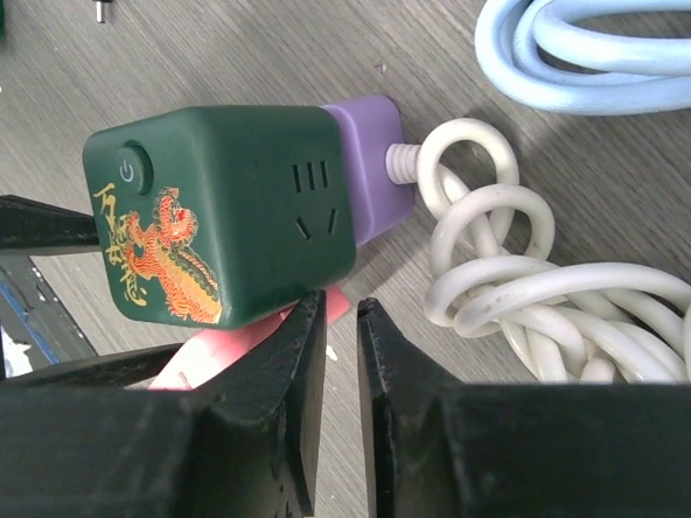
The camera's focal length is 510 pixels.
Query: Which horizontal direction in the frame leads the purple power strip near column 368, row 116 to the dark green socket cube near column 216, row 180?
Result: left
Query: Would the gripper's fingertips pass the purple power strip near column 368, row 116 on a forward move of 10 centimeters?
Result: yes
